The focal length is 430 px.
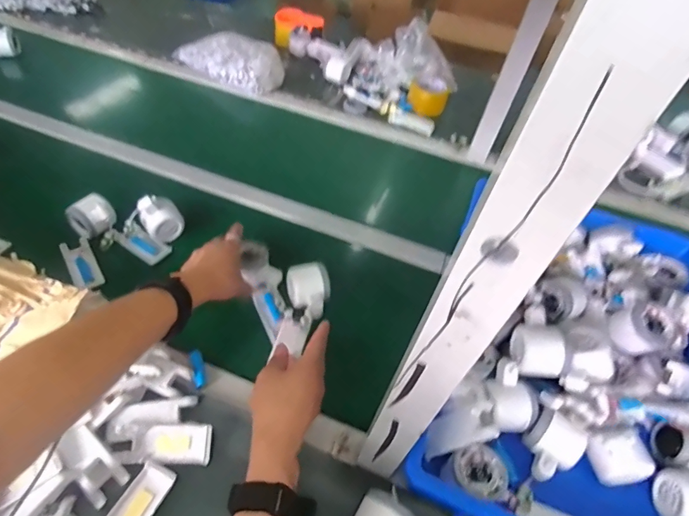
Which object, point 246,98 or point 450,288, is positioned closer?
point 450,288

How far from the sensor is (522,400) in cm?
53.2

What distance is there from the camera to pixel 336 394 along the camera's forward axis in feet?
2.849

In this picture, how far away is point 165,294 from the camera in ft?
1.413

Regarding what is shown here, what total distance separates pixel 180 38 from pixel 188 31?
0.036m

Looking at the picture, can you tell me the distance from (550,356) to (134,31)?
1.582 m

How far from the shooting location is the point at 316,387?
1.540 ft

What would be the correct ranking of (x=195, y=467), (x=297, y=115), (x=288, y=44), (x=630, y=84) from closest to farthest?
(x=630, y=84) < (x=195, y=467) < (x=297, y=115) < (x=288, y=44)

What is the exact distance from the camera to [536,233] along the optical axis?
0.204 m

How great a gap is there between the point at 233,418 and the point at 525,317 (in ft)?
1.270

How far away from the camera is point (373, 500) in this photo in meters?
0.448

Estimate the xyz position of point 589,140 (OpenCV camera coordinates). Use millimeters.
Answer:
(92, -44, 168)

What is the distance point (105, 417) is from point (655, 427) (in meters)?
0.683

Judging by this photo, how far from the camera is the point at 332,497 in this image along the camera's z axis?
0.484m

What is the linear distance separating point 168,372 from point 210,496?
152mm

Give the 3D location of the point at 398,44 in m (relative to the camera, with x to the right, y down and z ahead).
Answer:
(0.143, -0.577, 1.173)

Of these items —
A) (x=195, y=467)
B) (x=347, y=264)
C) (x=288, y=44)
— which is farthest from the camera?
(x=288, y=44)

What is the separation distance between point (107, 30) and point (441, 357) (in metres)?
1.641

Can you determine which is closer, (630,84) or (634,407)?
(630,84)

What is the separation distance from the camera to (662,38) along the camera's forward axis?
0.141m

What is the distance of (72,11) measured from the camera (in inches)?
55.67

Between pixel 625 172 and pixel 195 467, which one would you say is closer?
pixel 195 467

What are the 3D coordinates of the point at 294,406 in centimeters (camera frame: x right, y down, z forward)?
(-5.3, 15.4, 44.3)
